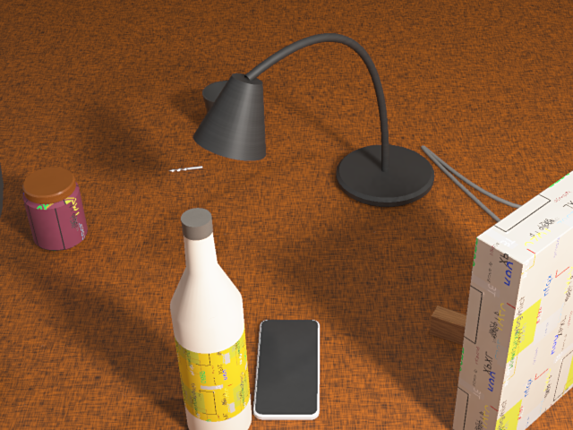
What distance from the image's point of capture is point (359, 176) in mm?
1428

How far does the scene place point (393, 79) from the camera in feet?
5.558

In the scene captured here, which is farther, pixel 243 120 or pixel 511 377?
pixel 243 120

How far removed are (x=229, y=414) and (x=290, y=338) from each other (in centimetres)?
17.3

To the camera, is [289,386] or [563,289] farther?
[289,386]

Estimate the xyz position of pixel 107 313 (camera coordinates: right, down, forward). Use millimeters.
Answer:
(-239, 131, 1231)

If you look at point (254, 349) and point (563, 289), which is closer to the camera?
point (563, 289)

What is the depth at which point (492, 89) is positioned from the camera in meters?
1.656

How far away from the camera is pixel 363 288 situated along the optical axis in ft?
4.110

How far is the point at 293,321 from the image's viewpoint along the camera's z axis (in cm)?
119.7

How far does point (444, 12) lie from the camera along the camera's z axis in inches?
74.82

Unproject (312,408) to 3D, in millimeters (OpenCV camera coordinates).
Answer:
(30, 227, 1082)

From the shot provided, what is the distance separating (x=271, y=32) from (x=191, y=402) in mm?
1013

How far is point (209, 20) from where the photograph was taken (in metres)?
1.908

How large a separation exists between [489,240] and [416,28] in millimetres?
1058

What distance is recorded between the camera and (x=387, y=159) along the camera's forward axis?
142.0cm

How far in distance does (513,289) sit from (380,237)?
1.553ft
